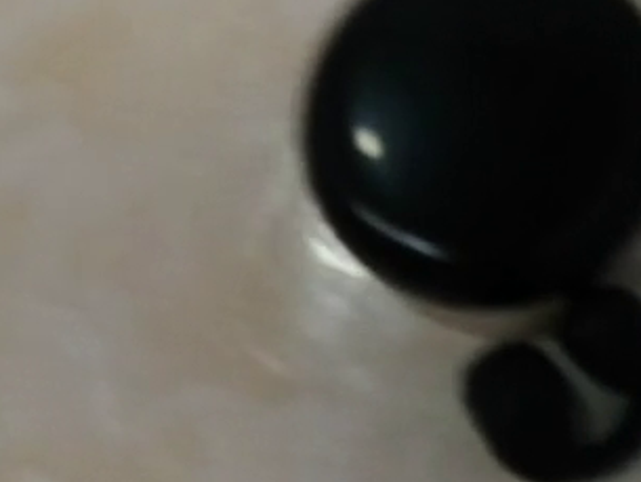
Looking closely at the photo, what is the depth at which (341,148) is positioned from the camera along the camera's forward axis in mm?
139

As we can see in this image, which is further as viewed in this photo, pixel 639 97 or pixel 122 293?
pixel 122 293

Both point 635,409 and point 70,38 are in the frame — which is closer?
point 635,409

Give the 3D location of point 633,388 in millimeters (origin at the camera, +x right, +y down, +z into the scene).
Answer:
(40, 19, 136)

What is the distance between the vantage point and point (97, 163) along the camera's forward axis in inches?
6.64

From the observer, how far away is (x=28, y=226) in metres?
0.170

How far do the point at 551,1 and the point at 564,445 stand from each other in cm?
5.6

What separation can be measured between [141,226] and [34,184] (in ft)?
0.069

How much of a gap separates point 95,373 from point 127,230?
2.3 centimetres

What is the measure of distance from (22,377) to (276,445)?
4.3 centimetres

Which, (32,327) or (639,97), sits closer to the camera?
(639,97)

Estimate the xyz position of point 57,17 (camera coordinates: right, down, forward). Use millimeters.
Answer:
(-44, -38, 176)

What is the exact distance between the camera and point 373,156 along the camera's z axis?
137 mm

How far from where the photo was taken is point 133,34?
0.172 metres

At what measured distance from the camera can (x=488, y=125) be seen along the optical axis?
0.133 metres

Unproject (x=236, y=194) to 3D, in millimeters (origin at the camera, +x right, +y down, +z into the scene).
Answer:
(-13, -7, 162)

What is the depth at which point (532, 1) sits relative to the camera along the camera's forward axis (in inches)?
5.31

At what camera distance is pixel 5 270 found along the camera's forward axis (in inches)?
6.65

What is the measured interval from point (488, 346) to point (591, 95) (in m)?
0.038

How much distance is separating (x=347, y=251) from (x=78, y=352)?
0.160 feet

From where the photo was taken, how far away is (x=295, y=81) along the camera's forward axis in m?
0.163
